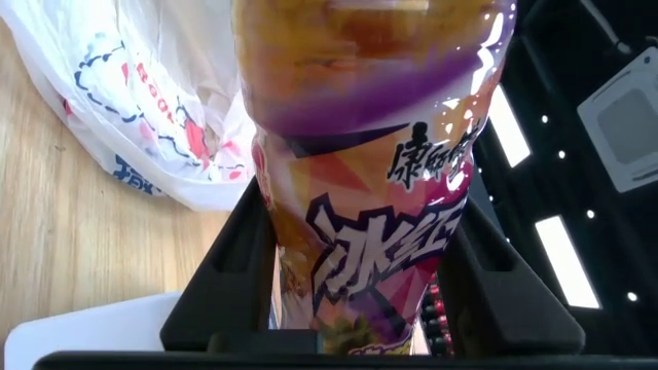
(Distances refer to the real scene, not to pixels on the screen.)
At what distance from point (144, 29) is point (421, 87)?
1.061 feet

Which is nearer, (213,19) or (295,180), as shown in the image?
(295,180)

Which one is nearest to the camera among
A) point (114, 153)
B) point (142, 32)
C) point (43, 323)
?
point (43, 323)

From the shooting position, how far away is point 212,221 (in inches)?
13.40

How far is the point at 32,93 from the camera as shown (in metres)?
0.157

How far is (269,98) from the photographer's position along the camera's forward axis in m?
0.065

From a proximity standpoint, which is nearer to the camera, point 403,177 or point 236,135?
point 403,177

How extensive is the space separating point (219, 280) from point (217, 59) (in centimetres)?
37.5

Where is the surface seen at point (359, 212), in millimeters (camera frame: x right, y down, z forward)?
(7, 6, 75)

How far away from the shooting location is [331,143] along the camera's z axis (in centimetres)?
6.6

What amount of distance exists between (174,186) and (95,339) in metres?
0.109

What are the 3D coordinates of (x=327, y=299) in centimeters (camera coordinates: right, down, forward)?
(0.0, 3.1, 9.3)

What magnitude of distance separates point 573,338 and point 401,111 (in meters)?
0.055

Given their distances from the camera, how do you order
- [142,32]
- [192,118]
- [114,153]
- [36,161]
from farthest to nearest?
[192,118]
[142,32]
[114,153]
[36,161]

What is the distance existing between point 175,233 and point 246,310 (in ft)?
0.700

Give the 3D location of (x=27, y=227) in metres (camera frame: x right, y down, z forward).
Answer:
(-0.123, 0.017, 0.137)

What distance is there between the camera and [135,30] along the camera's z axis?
27.9 cm

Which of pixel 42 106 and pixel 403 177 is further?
pixel 42 106

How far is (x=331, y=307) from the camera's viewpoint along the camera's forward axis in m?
0.094

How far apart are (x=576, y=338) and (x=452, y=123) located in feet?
0.158

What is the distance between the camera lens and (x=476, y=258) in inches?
3.21

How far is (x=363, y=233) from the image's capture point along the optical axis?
7.8cm

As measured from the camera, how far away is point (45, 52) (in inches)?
5.48
